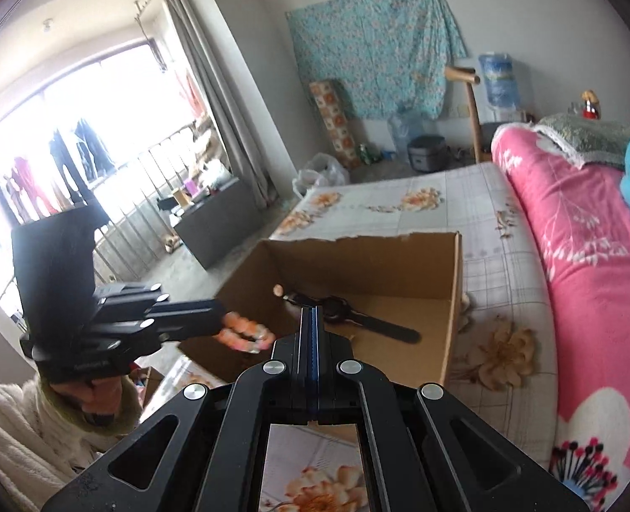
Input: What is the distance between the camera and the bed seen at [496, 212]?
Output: 375 mm
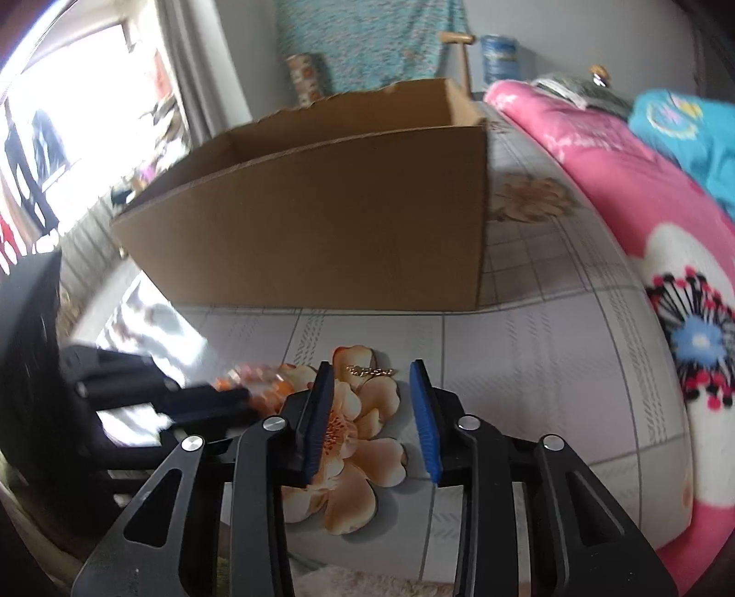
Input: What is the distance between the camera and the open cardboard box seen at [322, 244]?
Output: 141 mm
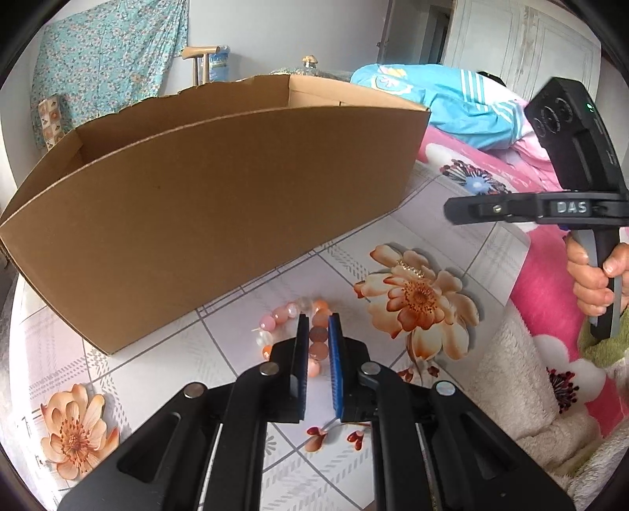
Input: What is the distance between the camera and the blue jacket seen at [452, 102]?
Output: 465 mm
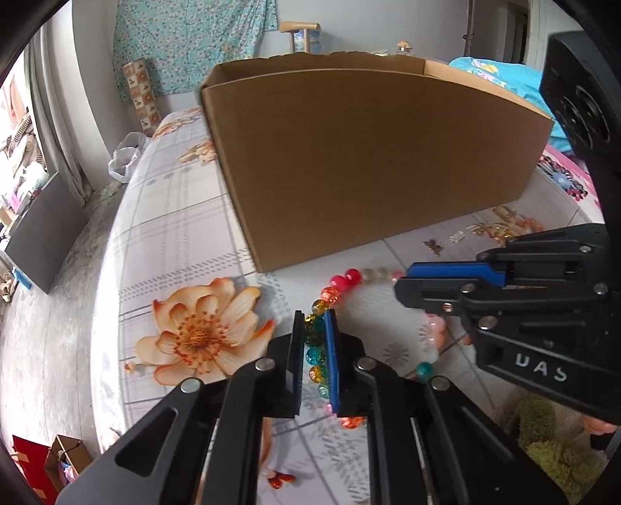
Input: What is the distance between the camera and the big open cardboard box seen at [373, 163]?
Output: 116 mm
